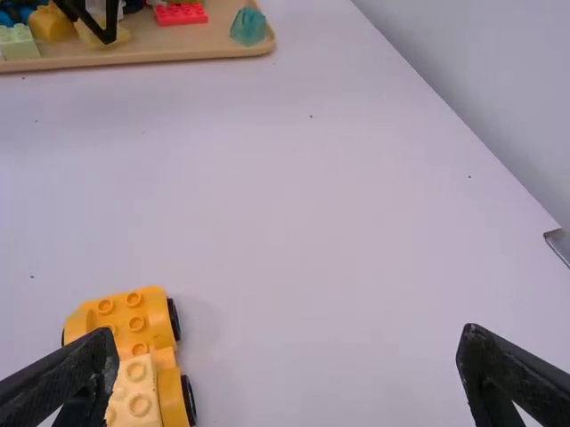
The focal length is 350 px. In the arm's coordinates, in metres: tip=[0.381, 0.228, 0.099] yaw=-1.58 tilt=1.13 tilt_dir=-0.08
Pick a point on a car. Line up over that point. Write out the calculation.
Car: pixel (134, 348)
Going straight down, the gripper lands at: (257, 422)
Gap right in the picture ≈ -0.072 m
Gap up in the picture ≈ 0.032 m
Picture right, in the arm's axes = (cos(yaw), sin(yaw)) = (cos(-1.58), sin(-1.58)) = (-0.009, -1.000)
Picture up, in the arm's axes = (-sin(yaw), cos(yaw)) = (1.000, -0.009)
Move = gap right · picture right + gap up · picture up = -0.072 · (-0.009, -1.000) + 0.032 · (1.000, -0.009) = (0.033, 0.072) m
New position = tip + move = (0.381, 0.228) + (0.033, 0.072) = (0.414, 0.300) m
Length of the move = √(0.033² + 0.072²) = 0.079 m
Lined up to begin with (within 0.02 m)? 0.079 ≥ 0.02, so no
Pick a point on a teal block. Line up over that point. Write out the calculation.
Teal block: pixel (248, 26)
Going straight down, the gripper lands at: (257, 422)
Gap right in the picture ≈ -0.033 m
Gap up in the picture ≈ 0.420 m
Picture right, in the arm's axes = (cos(yaw), sin(yaw)) = (cos(-1.58), sin(-1.58)) = (-0.009, -1.000)
Picture up, in the arm's axes = (-sin(yaw), cos(yaw)) = (1.000, -0.009)
Move = gap right · picture right + gap up · picture up = -0.033 · (-0.009, -1.000) + 0.420 · (1.000, -0.009) = (0.420, 0.029) m
New position = tip + move = (0.381, 0.228) + (0.420, 0.029) = (0.801, 0.257) m
Length of the move = √(0.420² + 0.029²) = 0.421 m
Lined up to begin with (within 0.02 m)? 0.421 ≥ 0.02, so no
